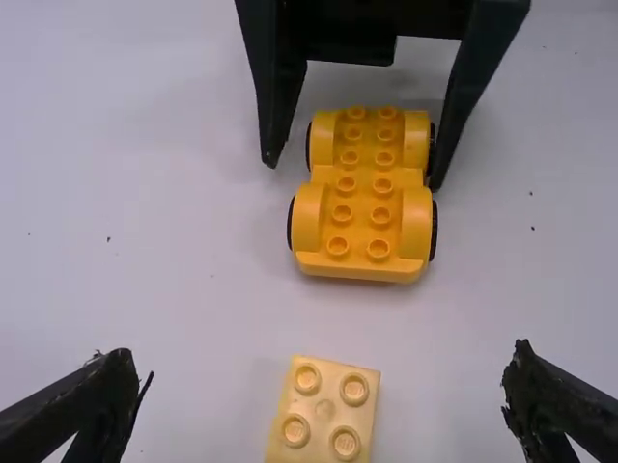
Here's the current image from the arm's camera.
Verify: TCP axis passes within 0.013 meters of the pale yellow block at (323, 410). No
